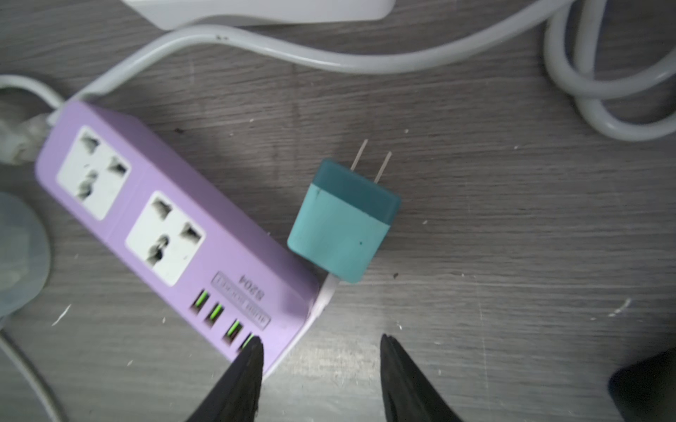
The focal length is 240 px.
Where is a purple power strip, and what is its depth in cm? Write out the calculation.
Pixel: (109, 169)
Opposite edges: (55, 124), (294, 337)
Size in pixels = √((294 - 55)² + (337 - 124)²) = 320 px
True size ≈ 15.7 cm
Distance from the camera = focal length × true size / size in pixels = 240 × 15.7 / 320 = 11.8 cm
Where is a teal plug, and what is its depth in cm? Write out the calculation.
Pixel: (348, 208)
Opposite edges: (309, 187), (389, 227)
Size in pixels = √((389 - 309)² + (227 - 187)²) = 89 px
True size ≈ 3.9 cm
Distance from the camera = focal length × true size / size in pixels = 240 × 3.9 / 89 = 10.5 cm
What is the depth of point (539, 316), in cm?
12.3
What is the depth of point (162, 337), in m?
0.161
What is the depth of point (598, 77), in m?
0.110
